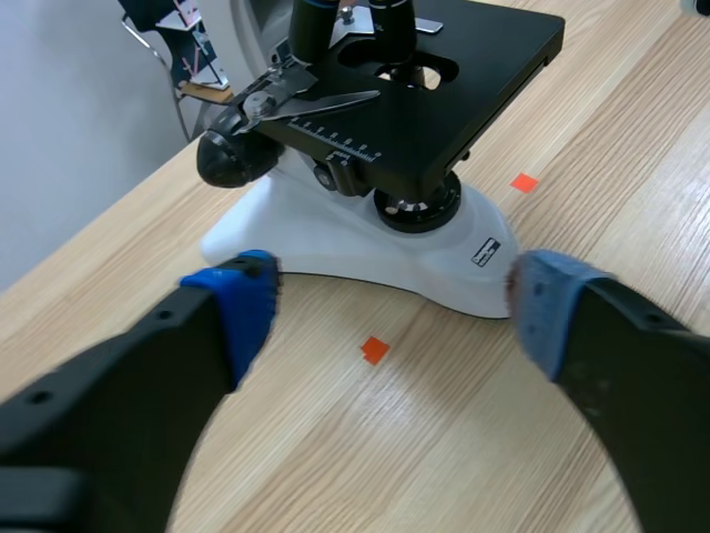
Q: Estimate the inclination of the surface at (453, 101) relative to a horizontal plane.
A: 2 degrees
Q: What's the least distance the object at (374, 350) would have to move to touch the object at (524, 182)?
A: 194 mm
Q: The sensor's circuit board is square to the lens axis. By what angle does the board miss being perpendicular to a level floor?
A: 54 degrees
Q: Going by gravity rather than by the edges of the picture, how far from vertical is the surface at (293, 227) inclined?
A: 62 degrees
